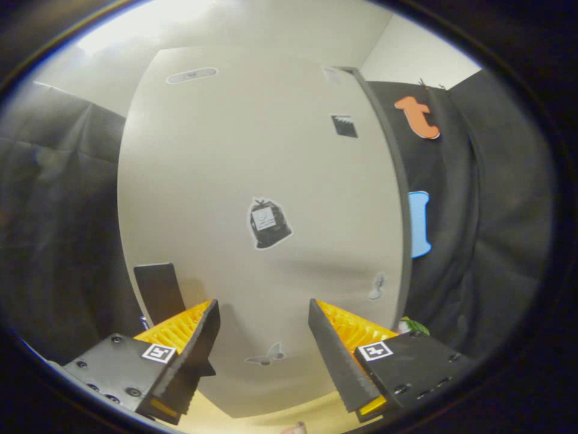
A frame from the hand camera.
lens-to-pixel (x=411, y=115) distance: 62.7 centimeters.
true distance pixel (x=417, y=117) to pixel (x=170, y=351): 102.0 centimeters.
nearer item, pixel (x=118, y=141) vs pixel (x=106, y=244): Pixel (x=106, y=244).
how much farther pixel (x=417, y=117) is than pixel (x=170, y=351): 56.2 centimeters.
3D dist pixel (x=106, y=244) to pixel (x=118, y=141): 57.1 centimeters.
estimated 3D distance, pixel (x=121, y=261) to pixel (x=411, y=115): 144.2 centimeters.
